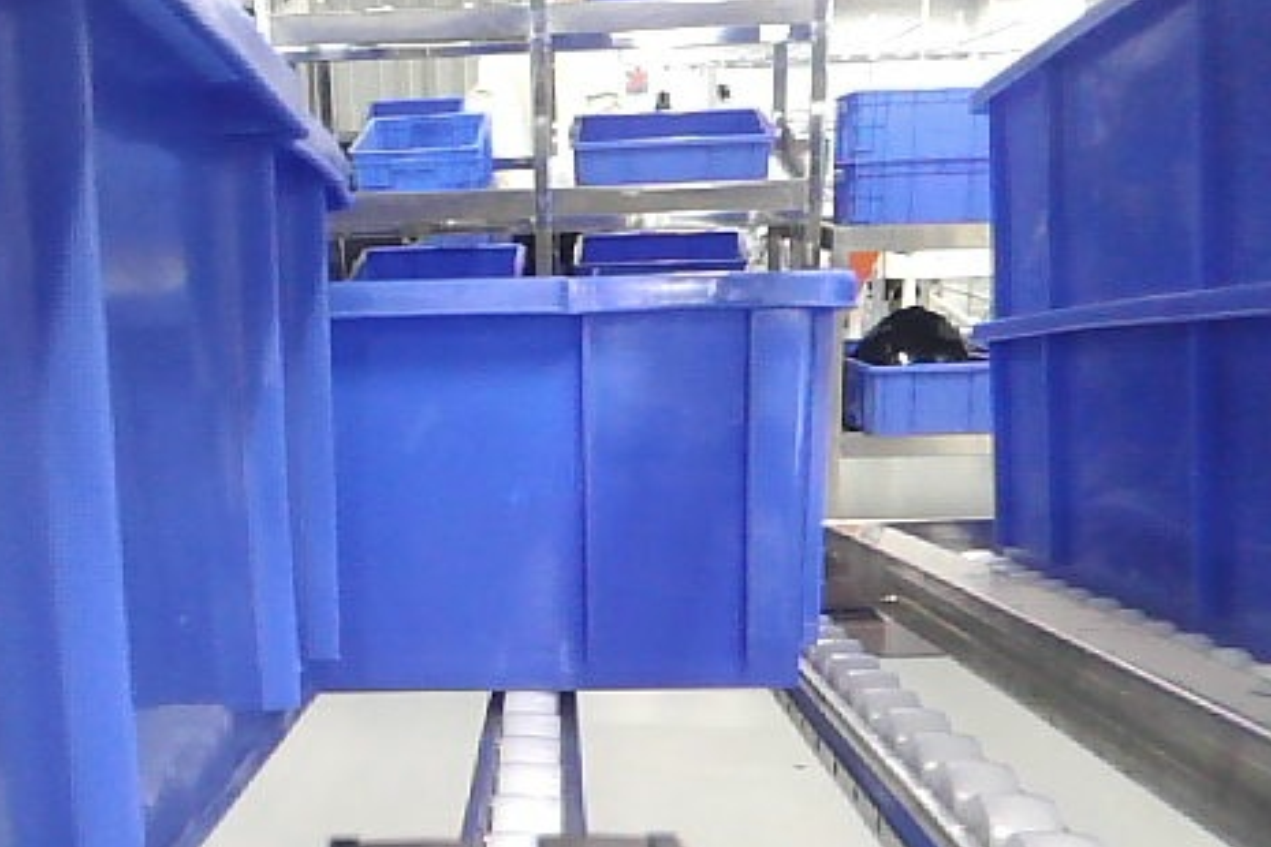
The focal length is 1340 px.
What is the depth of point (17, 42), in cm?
21.4
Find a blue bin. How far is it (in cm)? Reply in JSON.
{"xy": [586, 457], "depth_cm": 55.8}
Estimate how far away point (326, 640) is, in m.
0.505
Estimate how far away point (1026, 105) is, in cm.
73.6
